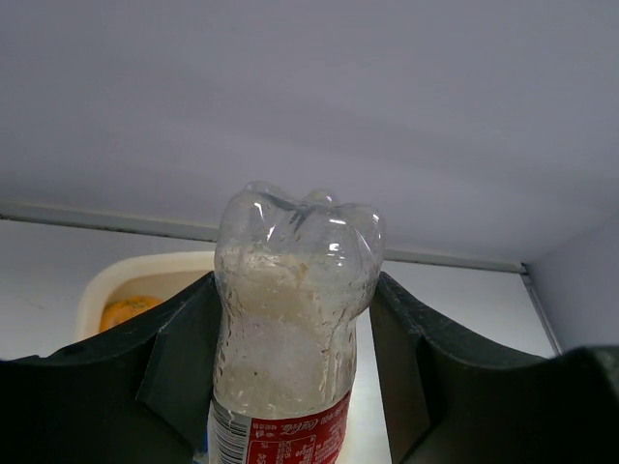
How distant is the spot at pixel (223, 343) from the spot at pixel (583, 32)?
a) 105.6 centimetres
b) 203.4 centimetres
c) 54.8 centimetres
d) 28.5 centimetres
c) 54.8 centimetres
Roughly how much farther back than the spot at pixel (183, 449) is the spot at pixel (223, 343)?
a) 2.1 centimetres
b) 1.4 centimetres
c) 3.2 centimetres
c) 3.2 centimetres
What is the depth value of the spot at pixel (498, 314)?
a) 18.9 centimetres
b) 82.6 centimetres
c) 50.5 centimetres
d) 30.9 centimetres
b) 82.6 centimetres
